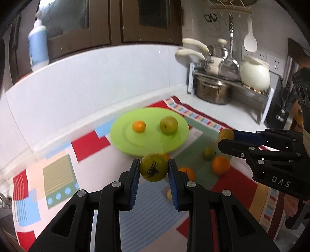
Q1. So how far away from us is the point at (94, 63) in this picture? (in cm) Format: JSON
A1. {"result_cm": 26.1}

Q2. Okay, how far behind the marked green fruit at (154, 169) does the point at (213, 151) sit? (in cm) Format: JSON
A2. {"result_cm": 14.0}

Q3. Checking: how far is the point at (242, 145) from my camera right now? (in cm) Format: JSON
A3. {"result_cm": 10.5}

Q4. So how far away from us is the point at (133, 106) in this picture? (in cm) Format: JSON
A4. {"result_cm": 40.8}

Q5. please estimate depth for the point at (194, 146)
(in cm) Format: JSON
A5. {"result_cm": 29.0}

Q6. What's the depth to the point at (155, 197)? (in cm) Format: JSON
A6. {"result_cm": 19.1}

